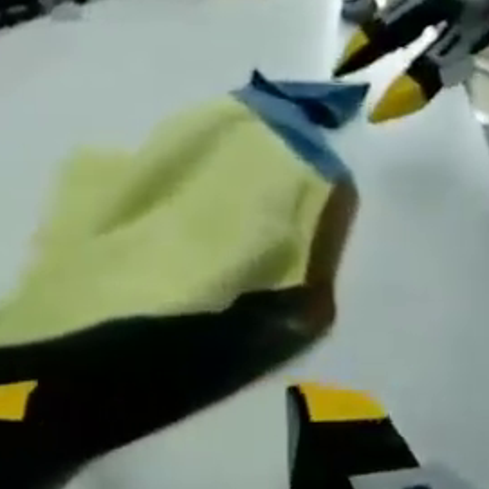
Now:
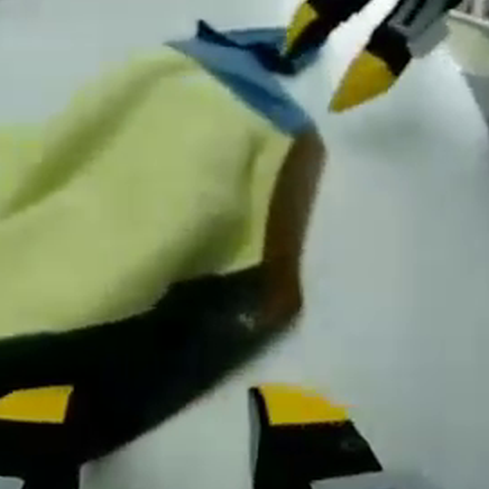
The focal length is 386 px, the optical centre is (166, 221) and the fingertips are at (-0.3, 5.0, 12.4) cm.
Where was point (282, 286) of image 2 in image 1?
[320, 300]
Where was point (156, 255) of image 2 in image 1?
[225, 272]
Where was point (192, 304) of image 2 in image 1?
[255, 304]
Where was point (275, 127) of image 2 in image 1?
[319, 174]
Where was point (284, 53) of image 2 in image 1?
[328, 108]
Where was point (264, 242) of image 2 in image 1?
[307, 268]
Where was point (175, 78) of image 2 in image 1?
[237, 126]
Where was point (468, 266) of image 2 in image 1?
[470, 294]
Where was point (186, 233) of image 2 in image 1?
[248, 257]
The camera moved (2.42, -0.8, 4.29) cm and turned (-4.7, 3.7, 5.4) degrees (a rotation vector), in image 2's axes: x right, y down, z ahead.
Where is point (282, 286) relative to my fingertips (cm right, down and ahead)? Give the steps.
In image 1: (320, 300)
Lens distortion: too large to triangulate
Depth by eye ~ 16.5 cm
Right of the camera ~ 5.2 cm
Down from the camera ~ 2.9 cm
From the fingertips = (right, down, depth) - fingertips = (5.2, 2.9, 16.5) - (-0.3, 5.0, 12.4) = (5.5, -2.1, 4.1) cm
Between the fingers? no
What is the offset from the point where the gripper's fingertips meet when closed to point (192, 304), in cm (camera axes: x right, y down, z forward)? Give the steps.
In image 1: (255, 304)
Lens distortion: too large to triangulate
Depth by eye ~ 15.8 cm
Right of the camera = (x - centre x) * depth / focal length = (192 - 166) * 15.8 / 386 = 1.1 cm
Down from the camera = (y - centre y) * depth / focal length = (304 - 221) * 15.8 / 386 = 3.4 cm
From the fingertips = (right, down, depth) - fingertips = (1.1, 3.4, 15.8) - (-0.3, 5.0, 12.4) = (1.4, -1.6, 3.4) cm
Between the fingers? no
